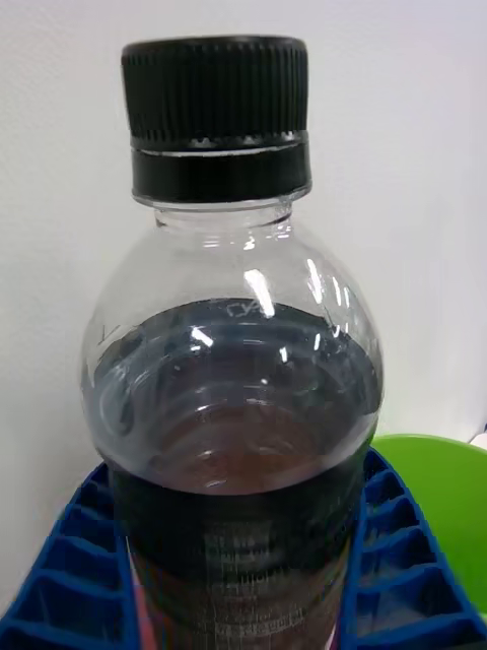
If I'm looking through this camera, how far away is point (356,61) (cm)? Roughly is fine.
26 centimetres
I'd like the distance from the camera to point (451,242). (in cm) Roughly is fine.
42 centimetres
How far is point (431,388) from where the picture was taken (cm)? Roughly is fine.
50 centimetres
